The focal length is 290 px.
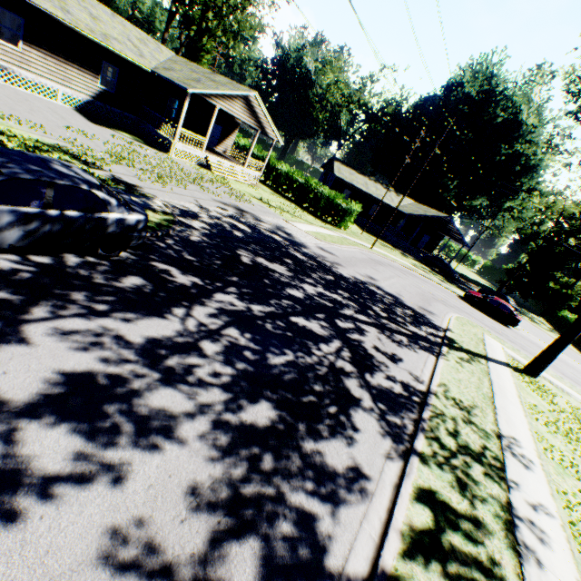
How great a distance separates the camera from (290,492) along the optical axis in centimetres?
420

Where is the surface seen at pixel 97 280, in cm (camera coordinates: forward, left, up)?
(615, 408, 22)

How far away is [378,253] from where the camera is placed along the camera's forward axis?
88.5 feet

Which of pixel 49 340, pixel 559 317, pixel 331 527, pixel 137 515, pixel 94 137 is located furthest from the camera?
pixel 559 317

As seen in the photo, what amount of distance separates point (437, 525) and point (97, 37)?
2668 centimetres

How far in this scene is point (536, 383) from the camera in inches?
591

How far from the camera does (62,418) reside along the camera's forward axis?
3646mm

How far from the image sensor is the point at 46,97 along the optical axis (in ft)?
59.5

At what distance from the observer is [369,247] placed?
2773 centimetres

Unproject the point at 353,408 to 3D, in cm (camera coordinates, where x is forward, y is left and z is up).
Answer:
(648, -141, -262)

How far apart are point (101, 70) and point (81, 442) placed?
81.5ft

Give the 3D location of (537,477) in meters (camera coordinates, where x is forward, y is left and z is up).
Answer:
(7.34, -6.25, -4.74)

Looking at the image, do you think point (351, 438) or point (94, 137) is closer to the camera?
point (351, 438)

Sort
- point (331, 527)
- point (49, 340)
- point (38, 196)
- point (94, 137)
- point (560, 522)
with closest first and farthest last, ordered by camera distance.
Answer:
point (331, 527)
point (49, 340)
point (38, 196)
point (560, 522)
point (94, 137)

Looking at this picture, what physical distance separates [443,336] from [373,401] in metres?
9.34

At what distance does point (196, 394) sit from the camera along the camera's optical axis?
191 inches

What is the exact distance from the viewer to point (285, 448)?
4789 millimetres

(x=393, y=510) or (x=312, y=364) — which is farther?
(x=312, y=364)

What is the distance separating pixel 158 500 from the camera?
3387 mm

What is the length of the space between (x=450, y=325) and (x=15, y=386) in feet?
59.2

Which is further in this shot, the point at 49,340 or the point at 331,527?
the point at 49,340

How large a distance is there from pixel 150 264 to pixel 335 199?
2480cm

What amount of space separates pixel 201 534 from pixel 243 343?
364 cm
